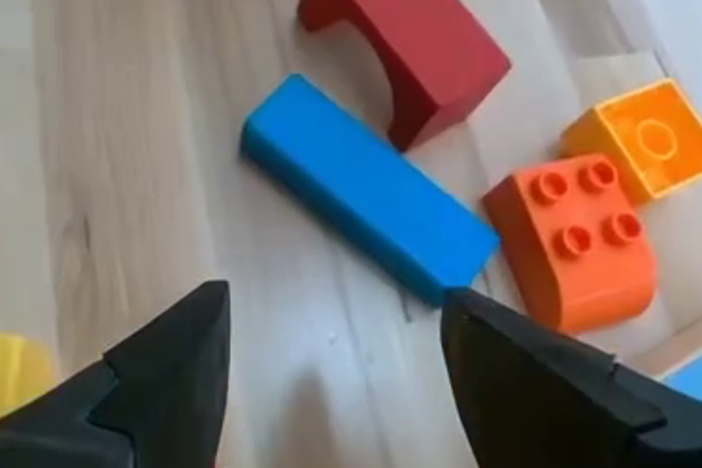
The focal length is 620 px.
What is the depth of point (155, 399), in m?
0.065
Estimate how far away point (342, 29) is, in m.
0.204
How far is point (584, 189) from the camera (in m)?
0.173
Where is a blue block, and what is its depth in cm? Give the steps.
Pixel: (429, 240)
Opposite edges: (262, 104), (473, 278)
Size in the image = √((473 - 262)² + (278 - 104)²) = 273 px
Real size ≈ 7.4 cm
Depth = focal length × real size / size in the image = 620 × 7.4 / 273 = 16.8 cm
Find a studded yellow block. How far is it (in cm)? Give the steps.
Pixel: (642, 127)
Opposite edges: (616, 98), (665, 196)
Size in the image = √((665 - 616)² + (196 - 98)²) = 110 px
Real size ≈ 3.2 cm
Depth = focal length × real size / size in the image = 620 × 3.2 / 110 = 18.0 cm
